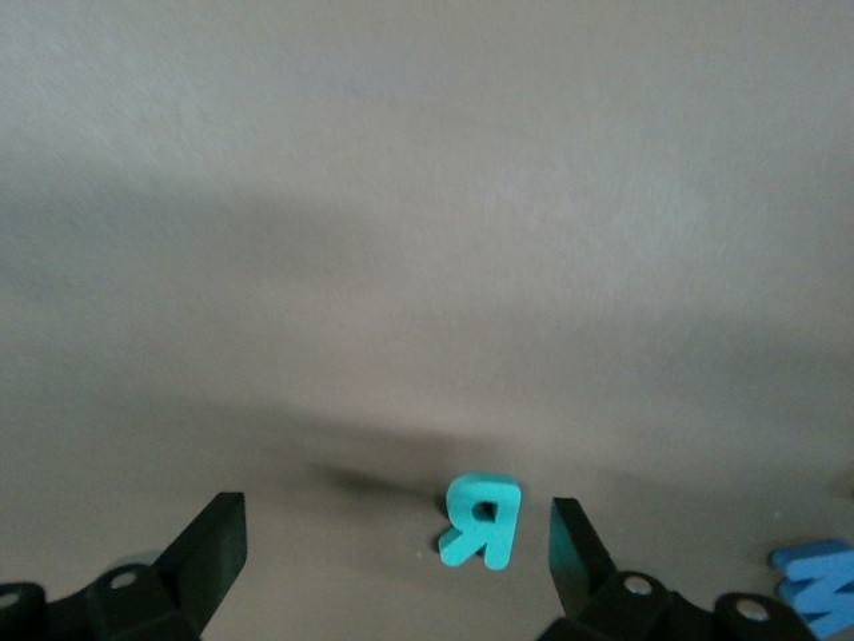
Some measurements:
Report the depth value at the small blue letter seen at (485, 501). Estimated at 190 millimetres.
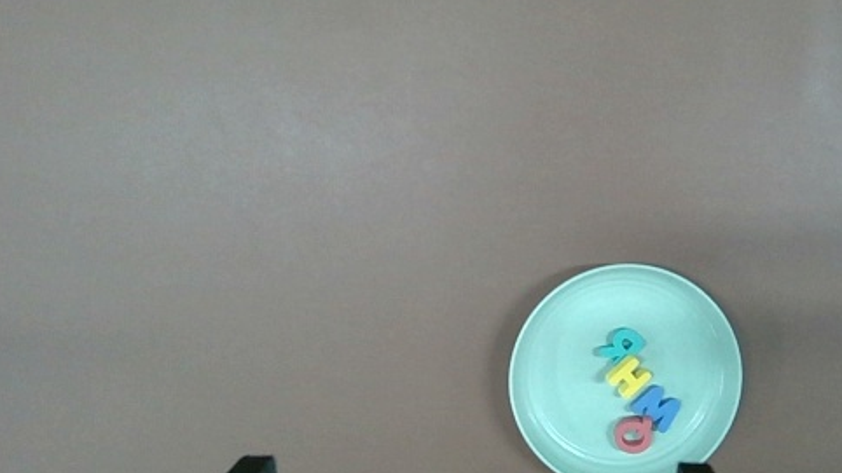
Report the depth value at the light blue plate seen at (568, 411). Estimated at 597 millimetres.
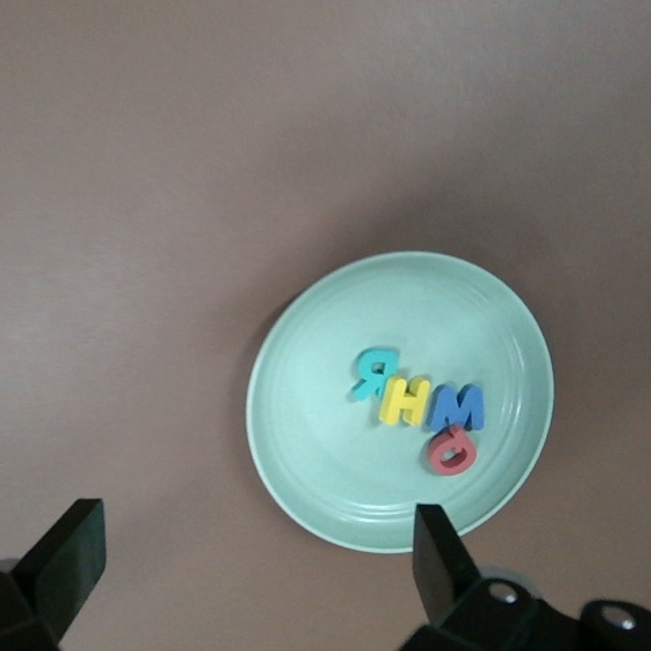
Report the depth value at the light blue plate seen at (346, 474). Estimated at 359 millimetres.
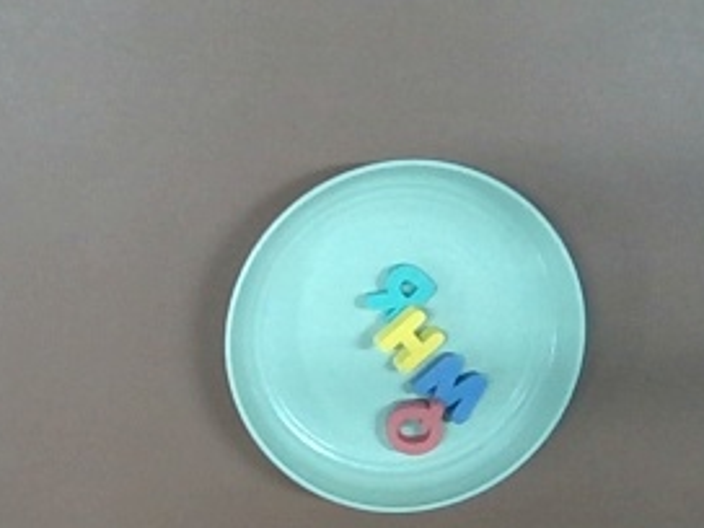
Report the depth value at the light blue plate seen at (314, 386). Estimated at 582 millimetres.
